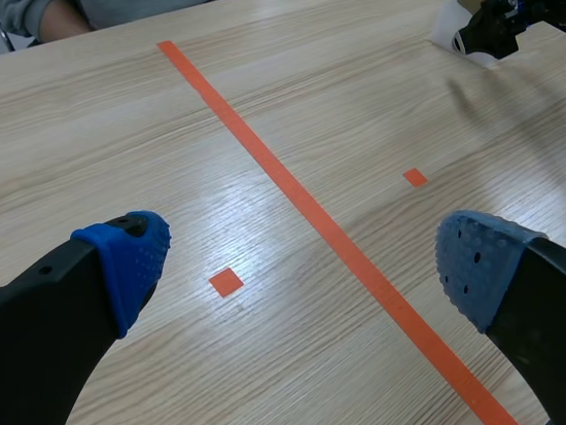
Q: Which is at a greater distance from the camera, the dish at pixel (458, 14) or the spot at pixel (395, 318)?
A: the dish at pixel (458, 14)
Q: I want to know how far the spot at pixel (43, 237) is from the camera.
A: 32.8 centimeters
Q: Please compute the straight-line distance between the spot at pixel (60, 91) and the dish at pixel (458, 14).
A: 49.5 centimeters
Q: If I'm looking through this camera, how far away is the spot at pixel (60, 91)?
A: 43.5 centimeters
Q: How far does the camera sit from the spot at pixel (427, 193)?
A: 39.8 centimeters
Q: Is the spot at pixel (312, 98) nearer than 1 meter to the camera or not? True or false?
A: true
